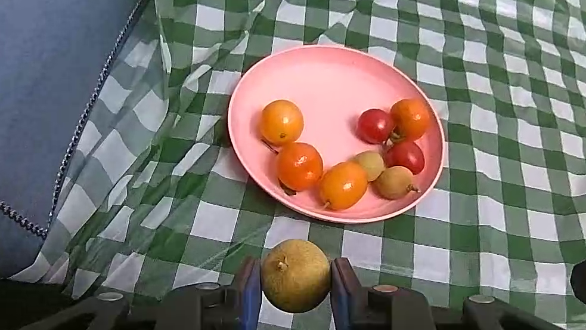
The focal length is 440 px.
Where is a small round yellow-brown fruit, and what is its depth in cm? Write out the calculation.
Pixel: (294, 274)
Endpoints: (295, 239), (295, 312)
Apparent size = 312 - 239 = 73 px
Real size ≈ 2.2 cm
Depth = focal length × real size / apparent size = 440 × 2.2 / 73 = 13.3 cm
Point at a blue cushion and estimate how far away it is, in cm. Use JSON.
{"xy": [3, 96], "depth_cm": 23.7}
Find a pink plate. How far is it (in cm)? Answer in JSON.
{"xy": [334, 83], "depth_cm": 44.0}
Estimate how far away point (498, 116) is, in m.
0.46
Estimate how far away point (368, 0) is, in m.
0.53
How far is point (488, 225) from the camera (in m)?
0.38
